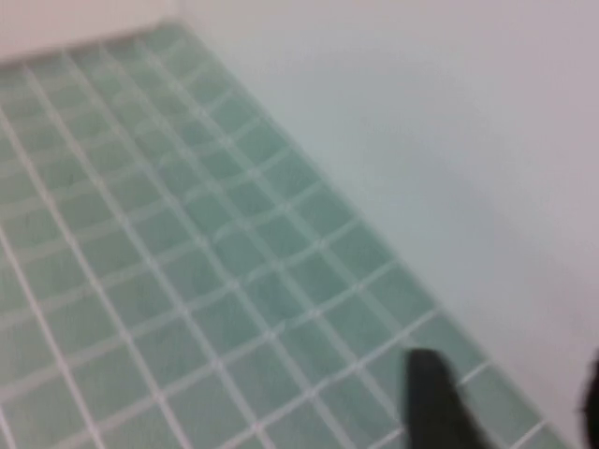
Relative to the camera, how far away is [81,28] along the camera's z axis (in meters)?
0.586

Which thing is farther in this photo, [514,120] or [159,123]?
[159,123]

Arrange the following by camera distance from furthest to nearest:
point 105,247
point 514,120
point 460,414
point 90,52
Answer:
point 90,52 → point 105,247 → point 514,120 → point 460,414

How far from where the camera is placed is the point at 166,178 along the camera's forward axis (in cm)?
47.1

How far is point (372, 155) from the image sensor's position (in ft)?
1.373

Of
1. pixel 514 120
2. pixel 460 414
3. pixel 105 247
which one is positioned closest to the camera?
pixel 460 414

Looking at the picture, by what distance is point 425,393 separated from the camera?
9.3 centimetres

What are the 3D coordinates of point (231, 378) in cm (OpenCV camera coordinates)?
(-3.8, 9.3, 35.9)

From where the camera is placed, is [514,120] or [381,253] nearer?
[514,120]

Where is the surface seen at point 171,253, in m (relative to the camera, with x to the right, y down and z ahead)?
(-0.089, 0.017, 0.419)

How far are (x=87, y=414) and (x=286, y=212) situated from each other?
21.0 cm

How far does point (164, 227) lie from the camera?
43.5 centimetres

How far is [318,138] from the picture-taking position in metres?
0.472

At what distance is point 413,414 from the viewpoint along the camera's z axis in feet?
0.291

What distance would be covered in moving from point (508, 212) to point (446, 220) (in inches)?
2.05

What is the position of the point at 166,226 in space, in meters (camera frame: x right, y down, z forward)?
(-0.097, -0.004, 0.436)

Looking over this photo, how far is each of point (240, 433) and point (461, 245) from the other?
0.186 m

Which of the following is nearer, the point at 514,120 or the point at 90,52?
the point at 514,120

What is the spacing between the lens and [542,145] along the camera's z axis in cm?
29.5

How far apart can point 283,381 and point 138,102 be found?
308 mm

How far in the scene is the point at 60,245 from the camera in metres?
0.415

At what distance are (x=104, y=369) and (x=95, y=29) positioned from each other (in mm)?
389

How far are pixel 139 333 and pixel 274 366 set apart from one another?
91 millimetres
